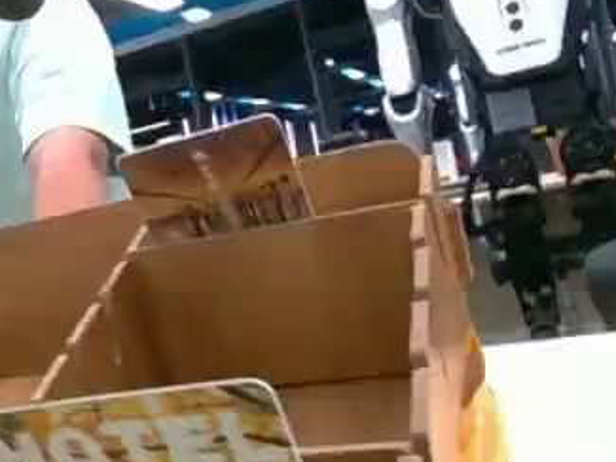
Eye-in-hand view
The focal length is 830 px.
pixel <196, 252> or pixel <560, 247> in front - Pixel <196, 252>
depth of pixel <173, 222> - 283 millimeters
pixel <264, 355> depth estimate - 283 millimeters
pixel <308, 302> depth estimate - 276 millimeters
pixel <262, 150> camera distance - 262 millimeters
